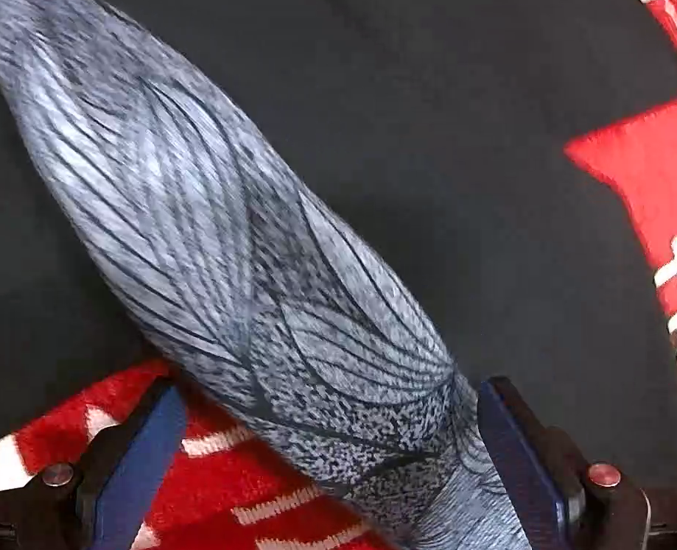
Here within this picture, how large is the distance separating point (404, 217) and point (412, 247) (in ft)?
0.036

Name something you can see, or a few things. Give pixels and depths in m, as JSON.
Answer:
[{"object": "black pants", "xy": [402, 90], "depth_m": 0.163}]

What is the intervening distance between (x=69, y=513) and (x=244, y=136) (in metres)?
0.103

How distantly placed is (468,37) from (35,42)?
0.580ft

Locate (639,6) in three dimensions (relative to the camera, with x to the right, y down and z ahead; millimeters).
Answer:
(255, -221, 268)

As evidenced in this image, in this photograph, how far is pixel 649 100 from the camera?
234mm

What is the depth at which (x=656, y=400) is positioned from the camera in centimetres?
18.4

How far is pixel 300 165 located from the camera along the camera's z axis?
14.6cm

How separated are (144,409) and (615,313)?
19.6 cm

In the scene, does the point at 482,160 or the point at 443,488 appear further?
the point at 482,160

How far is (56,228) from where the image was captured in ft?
0.394

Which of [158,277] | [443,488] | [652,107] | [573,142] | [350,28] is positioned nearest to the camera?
[158,277]

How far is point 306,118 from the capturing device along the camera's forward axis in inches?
5.87

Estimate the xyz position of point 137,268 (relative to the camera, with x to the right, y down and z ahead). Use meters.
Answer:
(-0.052, -0.001, 0.110)

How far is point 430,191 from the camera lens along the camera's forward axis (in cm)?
16.0

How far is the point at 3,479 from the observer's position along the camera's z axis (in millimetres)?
107

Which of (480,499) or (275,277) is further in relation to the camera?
(480,499)

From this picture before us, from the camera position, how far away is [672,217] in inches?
8.62
